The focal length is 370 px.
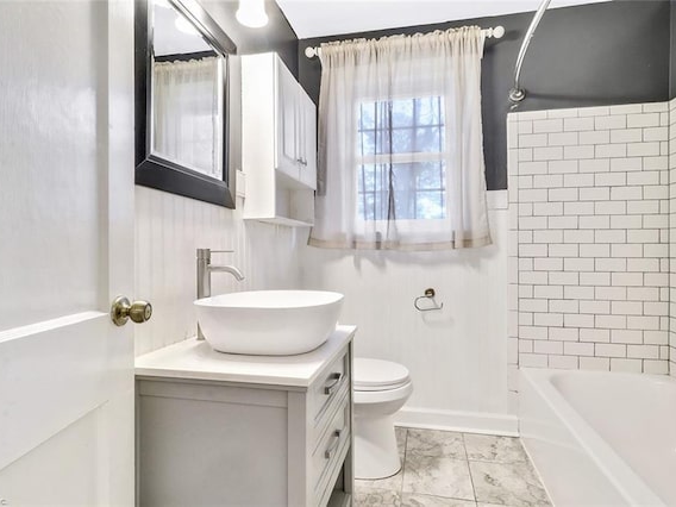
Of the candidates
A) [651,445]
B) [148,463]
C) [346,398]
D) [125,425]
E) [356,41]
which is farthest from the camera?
[356,41]

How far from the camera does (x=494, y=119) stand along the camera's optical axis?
217cm

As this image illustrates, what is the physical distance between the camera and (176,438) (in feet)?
2.94

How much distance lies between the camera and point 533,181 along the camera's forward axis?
2.12 m

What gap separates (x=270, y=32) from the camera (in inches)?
77.2

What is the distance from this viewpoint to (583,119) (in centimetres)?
206

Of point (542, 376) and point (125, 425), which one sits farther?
point (542, 376)

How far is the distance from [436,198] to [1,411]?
205 cm

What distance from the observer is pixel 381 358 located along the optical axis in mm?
2327

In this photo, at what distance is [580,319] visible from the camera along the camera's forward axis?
207 cm

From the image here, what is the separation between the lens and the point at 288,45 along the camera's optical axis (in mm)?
2230

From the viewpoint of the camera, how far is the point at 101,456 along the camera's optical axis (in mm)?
691

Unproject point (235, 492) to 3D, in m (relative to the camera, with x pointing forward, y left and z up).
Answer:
(0.87, 0.24, -0.56)

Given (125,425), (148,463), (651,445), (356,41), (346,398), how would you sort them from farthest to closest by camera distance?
(356,41) > (651,445) > (346,398) > (148,463) > (125,425)

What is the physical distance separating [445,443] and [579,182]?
5.39ft

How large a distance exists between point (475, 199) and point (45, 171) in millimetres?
1967

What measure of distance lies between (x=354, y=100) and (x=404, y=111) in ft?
1.01

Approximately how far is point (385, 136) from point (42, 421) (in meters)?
2.05

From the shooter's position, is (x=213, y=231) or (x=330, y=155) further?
(x=330, y=155)

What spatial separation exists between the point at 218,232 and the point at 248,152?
411 mm

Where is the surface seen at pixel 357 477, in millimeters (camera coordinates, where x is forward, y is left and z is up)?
(1743, -94, -1053)

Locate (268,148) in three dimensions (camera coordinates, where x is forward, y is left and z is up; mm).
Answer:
(1636, 304, 463)

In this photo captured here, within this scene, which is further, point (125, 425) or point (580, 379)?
point (580, 379)
